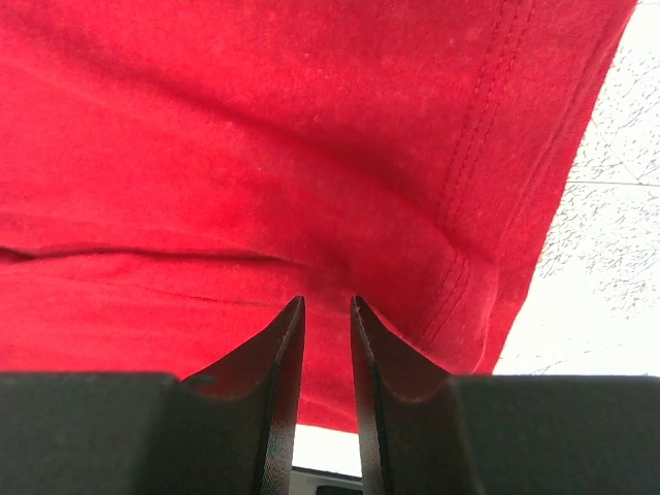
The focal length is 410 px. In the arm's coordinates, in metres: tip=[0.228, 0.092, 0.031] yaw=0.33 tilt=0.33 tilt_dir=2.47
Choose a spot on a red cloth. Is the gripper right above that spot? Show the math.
Red cloth: pixel (213, 160)
Where the gripper would land: (334, 278)
Gap right in the picture: about -0.044 m
Gap up in the picture: about 0.046 m
Picture right, in the arm's axes = (cos(yaw), sin(yaw)) = (cos(0.33), sin(0.33)) = (0.946, 0.324)
Picture up, in the arm's axes = (-sin(yaw), cos(yaw)) = (-0.324, 0.946)
Move = gap right * picture right + gap up * picture up = -0.044 * (0.946, 0.324) + 0.046 * (-0.324, 0.946) = (-0.057, 0.029) m
Target = tip + move = (0.228, 0.092) + (-0.057, 0.029) = (0.171, 0.121) m
Distance to move = sqrt((-0.057)^2 + 0.029^2) = 0.064 m
Lined up (within 0.02 m)? 0.064 >= 0.02, so no
